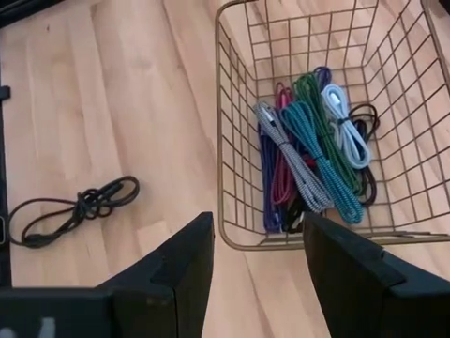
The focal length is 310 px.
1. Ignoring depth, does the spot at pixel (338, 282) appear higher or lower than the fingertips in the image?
Lower
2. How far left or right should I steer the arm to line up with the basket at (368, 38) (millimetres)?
Right: 181 mm
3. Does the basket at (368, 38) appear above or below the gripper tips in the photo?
Above
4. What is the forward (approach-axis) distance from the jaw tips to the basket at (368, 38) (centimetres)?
37.6 cm
